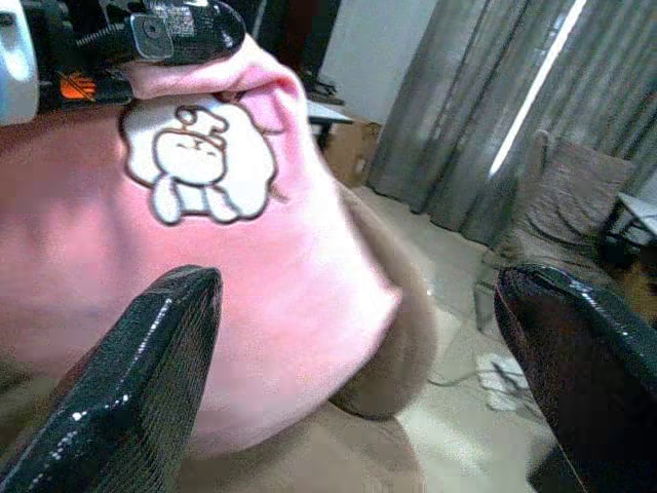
1. distance camera the point at (393,406)
Report lengths in metres. Tell me briefly.
0.68 m or so.
2. distance camera the point at (605,336)
Report lengths in metres. Tell me briefly.
0.07 m or so.
3. distance camera the point at (514,351)
Report lengths in metres. Tell me briefly.
0.10 m or so.
4. distance camera the point at (607,327)
Report lengths in metres. Tell me briefly.
0.07 m or so.
